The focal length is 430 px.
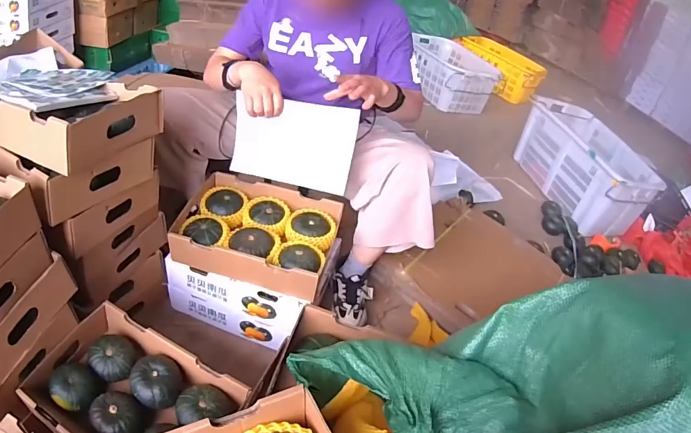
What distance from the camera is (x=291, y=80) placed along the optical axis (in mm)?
977

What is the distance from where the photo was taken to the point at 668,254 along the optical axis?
5.074 ft

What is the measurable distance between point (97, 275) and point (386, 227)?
0.633m

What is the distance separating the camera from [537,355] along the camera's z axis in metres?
0.474

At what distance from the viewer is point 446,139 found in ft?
6.835

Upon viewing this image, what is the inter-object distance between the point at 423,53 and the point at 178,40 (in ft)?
4.204

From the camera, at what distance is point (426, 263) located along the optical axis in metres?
1.178

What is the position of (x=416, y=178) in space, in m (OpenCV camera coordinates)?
(0.149, -0.081, 0.894)

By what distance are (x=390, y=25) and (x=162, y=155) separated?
66.0 centimetres

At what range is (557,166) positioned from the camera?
1.664 m

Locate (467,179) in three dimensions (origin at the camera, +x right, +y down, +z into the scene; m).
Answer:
(0.478, -0.153, 1.637)

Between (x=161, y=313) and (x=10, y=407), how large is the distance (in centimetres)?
47.1

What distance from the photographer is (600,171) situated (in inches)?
57.10

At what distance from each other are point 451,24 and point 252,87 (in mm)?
2104

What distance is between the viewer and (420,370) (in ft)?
1.563

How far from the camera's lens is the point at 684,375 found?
26.7 cm

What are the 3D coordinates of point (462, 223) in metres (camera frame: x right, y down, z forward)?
(0.376, 0.015, 1.352)
